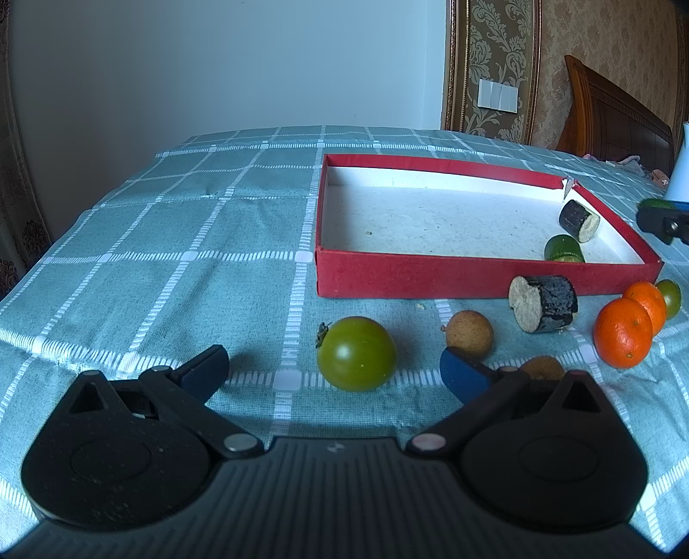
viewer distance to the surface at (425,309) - 0.19 m
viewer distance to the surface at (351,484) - 0.05 m
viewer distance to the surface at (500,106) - 0.81 m
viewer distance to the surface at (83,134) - 0.61 m
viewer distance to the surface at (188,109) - 0.69 m
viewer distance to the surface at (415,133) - 0.58 m
